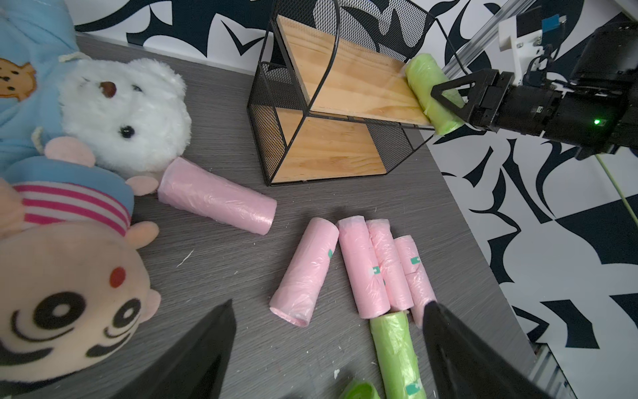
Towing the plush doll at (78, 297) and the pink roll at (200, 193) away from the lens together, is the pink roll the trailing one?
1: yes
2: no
2
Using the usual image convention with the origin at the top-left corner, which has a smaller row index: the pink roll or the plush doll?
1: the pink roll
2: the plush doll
1
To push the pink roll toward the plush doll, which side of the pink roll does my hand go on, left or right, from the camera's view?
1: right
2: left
1
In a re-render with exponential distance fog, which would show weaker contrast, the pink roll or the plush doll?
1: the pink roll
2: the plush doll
1
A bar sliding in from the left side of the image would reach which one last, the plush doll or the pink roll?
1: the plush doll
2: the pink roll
2
